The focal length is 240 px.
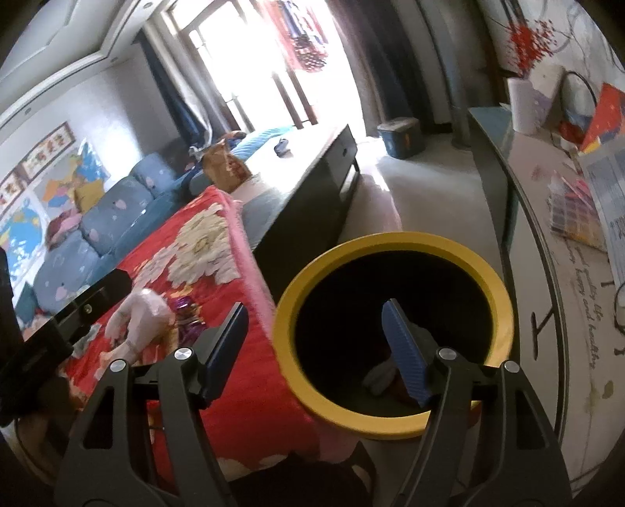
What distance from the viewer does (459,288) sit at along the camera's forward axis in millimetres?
264

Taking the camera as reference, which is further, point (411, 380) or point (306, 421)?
point (306, 421)

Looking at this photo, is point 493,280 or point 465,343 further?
point 465,343

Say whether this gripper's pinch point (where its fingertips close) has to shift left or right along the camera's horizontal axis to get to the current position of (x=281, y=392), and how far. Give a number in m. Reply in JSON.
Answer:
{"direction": "left", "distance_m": 0.026}

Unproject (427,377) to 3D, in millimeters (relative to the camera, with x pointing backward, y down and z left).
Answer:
(-65, 43, -38)

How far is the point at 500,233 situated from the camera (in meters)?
0.64

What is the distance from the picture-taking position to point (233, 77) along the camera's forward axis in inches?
82.97

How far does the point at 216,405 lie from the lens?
0.538 ft

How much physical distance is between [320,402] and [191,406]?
155 mm

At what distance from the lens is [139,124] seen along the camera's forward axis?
237.0 cm

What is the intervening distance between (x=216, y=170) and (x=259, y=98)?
5.843 feet

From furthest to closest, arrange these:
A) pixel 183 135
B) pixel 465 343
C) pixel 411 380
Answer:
pixel 183 135 → pixel 465 343 → pixel 411 380

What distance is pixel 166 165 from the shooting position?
2.54 meters

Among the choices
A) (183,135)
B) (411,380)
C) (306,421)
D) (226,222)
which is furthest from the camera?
(183,135)

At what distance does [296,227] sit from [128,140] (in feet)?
10.27

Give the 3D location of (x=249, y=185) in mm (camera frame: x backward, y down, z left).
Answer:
(-1068, -297, 295)

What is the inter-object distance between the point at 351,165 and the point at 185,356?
1506 mm

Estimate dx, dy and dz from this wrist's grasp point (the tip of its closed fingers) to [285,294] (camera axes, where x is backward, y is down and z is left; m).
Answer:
(-0.166, 0.020, 0.035)

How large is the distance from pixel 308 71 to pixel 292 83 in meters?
0.53

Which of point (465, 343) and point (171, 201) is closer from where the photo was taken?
point (465, 343)

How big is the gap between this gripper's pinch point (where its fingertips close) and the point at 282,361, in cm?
11.8

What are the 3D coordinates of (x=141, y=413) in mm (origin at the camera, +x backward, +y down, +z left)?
(-51, 56, 58)

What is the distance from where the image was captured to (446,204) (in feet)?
3.48

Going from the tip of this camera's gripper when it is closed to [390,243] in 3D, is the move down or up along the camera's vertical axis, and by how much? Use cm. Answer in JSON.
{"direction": "up", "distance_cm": 4.4}

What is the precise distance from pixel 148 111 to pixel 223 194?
3175 millimetres

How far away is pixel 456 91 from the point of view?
3.618 ft

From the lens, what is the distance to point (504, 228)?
1.799 feet
